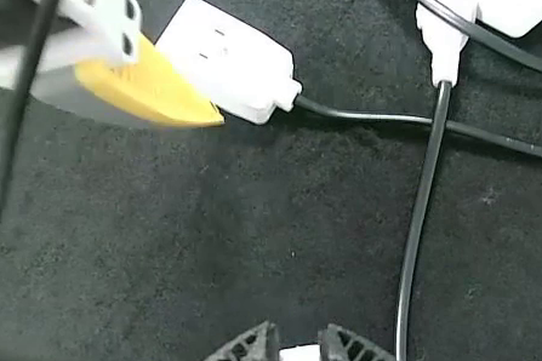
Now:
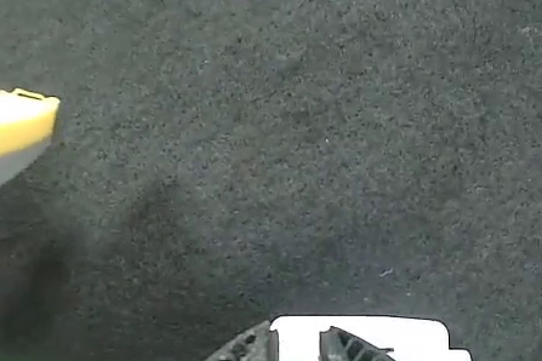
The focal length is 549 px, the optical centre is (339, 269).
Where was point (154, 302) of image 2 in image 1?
[58, 250]
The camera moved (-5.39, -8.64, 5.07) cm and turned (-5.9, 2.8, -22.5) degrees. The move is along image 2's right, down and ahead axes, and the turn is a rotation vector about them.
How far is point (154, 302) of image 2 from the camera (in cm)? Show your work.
Match in image 1: (58, 250)
Lens distortion: small
Corrected for the turn = (58, 250) rotated by (5.9, -2.8, 22.5) degrees = (60, 76)
Parallax in y = 76 - 302 = -226 px
Pixels from centre = 76 - 269 = -193 px
Depth = (focal length × move down - pixels from centre × move ahead) / parallax = (549 × (-8.64) - (-193) × 5.07) / (-226) = (-4743.36 - (-978.51)) / (-226) = -3764.85 / (-226) = 16.7 cm
